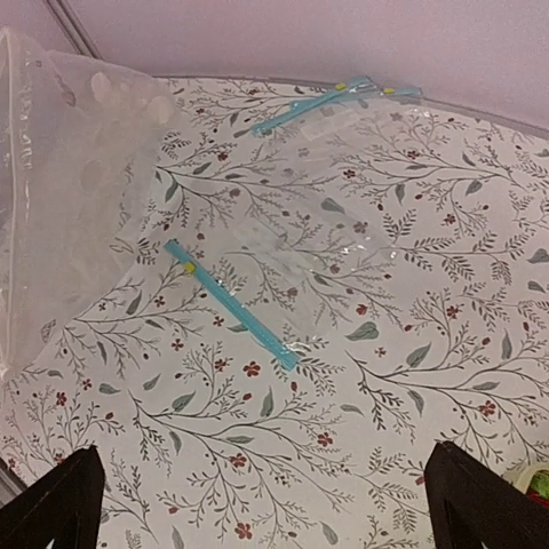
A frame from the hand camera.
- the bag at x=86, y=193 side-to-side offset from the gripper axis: left by 6 inches
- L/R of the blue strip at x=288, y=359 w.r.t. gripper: right
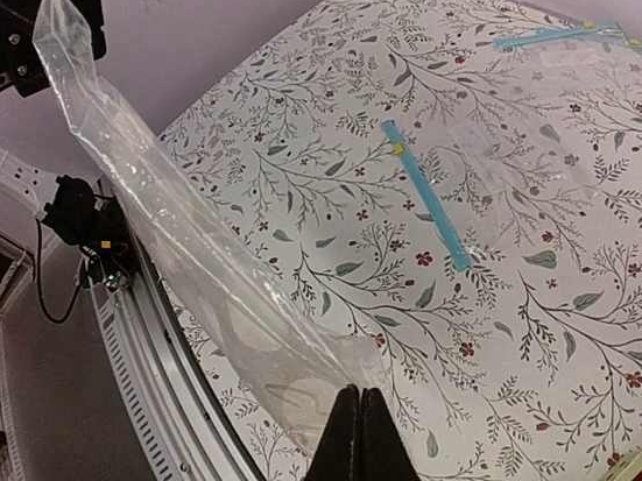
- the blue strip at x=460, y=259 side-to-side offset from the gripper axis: right by 4 inches
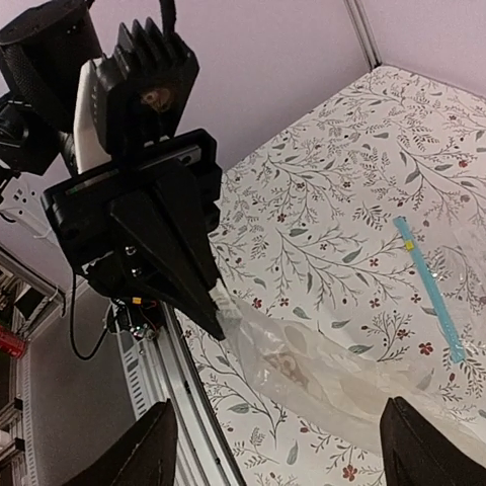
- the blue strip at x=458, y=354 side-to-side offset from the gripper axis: right by 8 inches
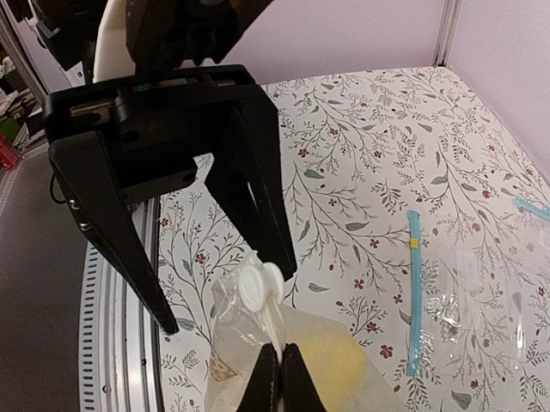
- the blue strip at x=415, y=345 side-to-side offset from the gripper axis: right by 7 inches
